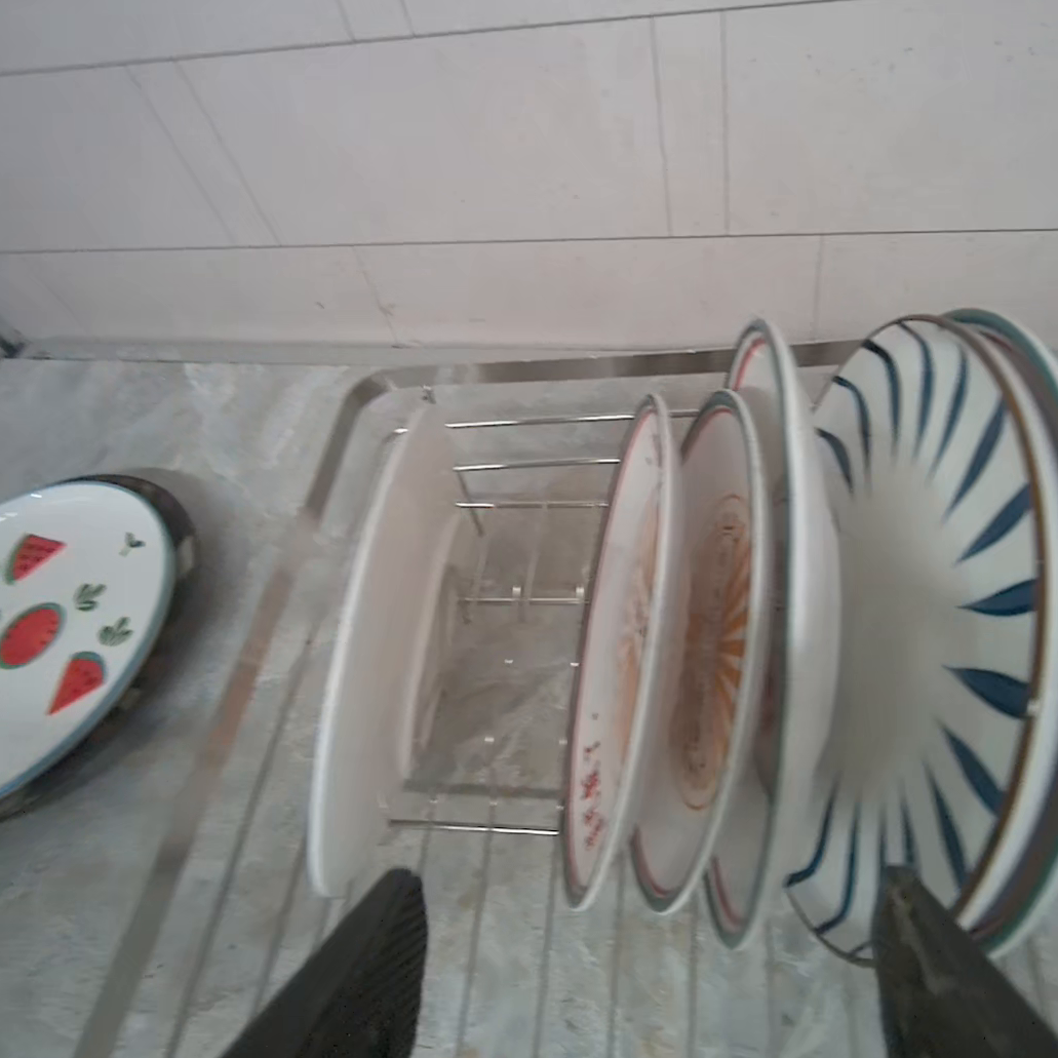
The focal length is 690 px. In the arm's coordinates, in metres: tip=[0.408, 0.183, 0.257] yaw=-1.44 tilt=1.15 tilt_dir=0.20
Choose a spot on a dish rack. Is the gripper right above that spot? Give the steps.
Dish rack: pixel (608, 989)
Going straight down, the gripper lands at: (716, 1037)
Gap right in the image ≈ -0.044 m
Gap up in the image ≈ 0.017 m
Image right, in the arm's axes = (cos(yaw), sin(yaw)) = (cos(-1.44), sin(-1.44)) = (0.130, -0.991)
Image up, in the arm's axes = (-sin(yaw), cos(yaw)) = (0.991, 0.130)
Move = gap right × image right + gap up × image up = -0.044 × (0.130, -0.991) + 0.017 × (0.991, 0.130) = (0.011, 0.046) m
Target = tip + move = (0.408, 0.183) + (0.011, 0.046) = (0.419, 0.229) m
Length of the move = √(0.011² + 0.046²) = 0.047 m
Lined up (within 0.02 m)? 0.047 ≥ 0.02, so no
